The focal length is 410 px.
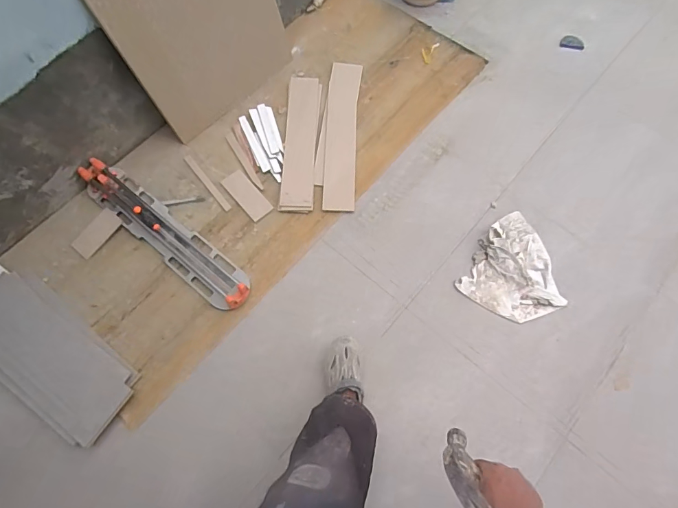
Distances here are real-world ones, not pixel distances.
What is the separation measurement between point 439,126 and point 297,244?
672 millimetres

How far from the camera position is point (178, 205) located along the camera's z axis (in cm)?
135.7

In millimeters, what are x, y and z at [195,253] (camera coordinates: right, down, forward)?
(-457, -1, 1298)

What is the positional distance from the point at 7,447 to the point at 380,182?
1335 mm

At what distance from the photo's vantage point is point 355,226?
4.441ft

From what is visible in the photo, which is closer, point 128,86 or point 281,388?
point 281,388

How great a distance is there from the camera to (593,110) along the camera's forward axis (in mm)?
1469

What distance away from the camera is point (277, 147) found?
1441mm

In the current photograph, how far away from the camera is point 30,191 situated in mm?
1243

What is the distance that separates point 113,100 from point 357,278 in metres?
0.963

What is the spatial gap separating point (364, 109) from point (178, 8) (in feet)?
2.211

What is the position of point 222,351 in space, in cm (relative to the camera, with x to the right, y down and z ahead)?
(-34.6, 29.2, 121.6)

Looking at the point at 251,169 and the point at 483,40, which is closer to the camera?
the point at 251,169

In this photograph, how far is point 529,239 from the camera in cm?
127.6

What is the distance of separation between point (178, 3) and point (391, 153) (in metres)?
0.809

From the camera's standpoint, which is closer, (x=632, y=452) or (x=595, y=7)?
(x=632, y=452)

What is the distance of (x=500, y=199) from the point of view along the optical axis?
138.4cm

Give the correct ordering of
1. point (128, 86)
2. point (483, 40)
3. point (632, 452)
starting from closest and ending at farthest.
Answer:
1. point (632, 452)
2. point (128, 86)
3. point (483, 40)

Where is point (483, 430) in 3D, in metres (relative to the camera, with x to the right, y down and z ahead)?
(0.416, 0.505, 1.171)

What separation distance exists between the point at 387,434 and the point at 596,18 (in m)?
1.836

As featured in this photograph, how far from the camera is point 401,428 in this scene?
3.630 feet

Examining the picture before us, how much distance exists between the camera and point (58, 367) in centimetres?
116.2

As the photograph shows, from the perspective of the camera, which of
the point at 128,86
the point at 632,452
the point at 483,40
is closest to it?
the point at 632,452
